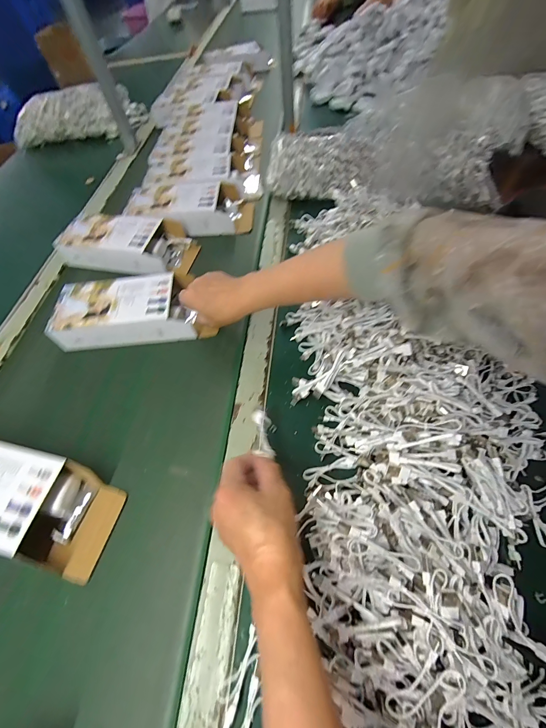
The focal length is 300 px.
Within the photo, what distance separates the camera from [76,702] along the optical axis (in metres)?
0.286

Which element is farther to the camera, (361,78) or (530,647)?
(361,78)

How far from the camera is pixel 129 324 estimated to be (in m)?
0.463

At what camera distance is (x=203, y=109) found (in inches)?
32.96

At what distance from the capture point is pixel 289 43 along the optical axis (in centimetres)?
65.4

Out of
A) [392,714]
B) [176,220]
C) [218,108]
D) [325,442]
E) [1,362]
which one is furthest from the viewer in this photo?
[218,108]

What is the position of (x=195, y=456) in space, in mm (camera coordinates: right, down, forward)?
(-131, 156, 508)

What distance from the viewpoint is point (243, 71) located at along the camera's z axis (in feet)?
3.201

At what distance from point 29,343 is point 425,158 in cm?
77.7

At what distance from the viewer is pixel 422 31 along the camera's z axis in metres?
0.848

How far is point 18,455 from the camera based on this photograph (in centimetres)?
36.2

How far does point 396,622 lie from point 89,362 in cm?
52.4

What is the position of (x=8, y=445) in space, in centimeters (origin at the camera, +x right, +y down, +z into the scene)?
(-32.5, 10.0, 37.2)

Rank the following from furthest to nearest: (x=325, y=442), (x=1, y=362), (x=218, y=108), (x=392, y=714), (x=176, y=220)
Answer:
1. (x=218, y=108)
2. (x=176, y=220)
3. (x=1, y=362)
4. (x=325, y=442)
5. (x=392, y=714)

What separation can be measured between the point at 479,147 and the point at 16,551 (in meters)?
0.903

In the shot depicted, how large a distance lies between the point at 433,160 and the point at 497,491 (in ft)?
1.843

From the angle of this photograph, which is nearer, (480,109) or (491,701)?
(491,701)

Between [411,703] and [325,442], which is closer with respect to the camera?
[411,703]

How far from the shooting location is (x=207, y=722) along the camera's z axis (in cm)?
27.0

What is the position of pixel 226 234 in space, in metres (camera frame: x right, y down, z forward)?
(-0.096, -0.268, 0.625)

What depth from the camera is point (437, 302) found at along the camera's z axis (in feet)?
0.922

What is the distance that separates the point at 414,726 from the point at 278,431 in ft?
0.893

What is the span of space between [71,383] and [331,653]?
0.489 m
